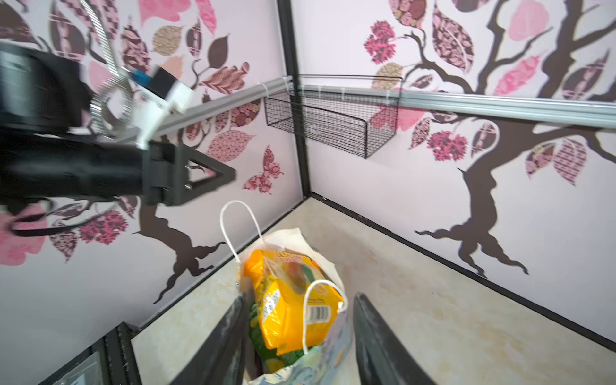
The distance between the lens and the yellow snack packet is 34.9 centimetres.
To line the gripper up with the yellow snack packet, it needs to move 2.6 centimetres to the left.
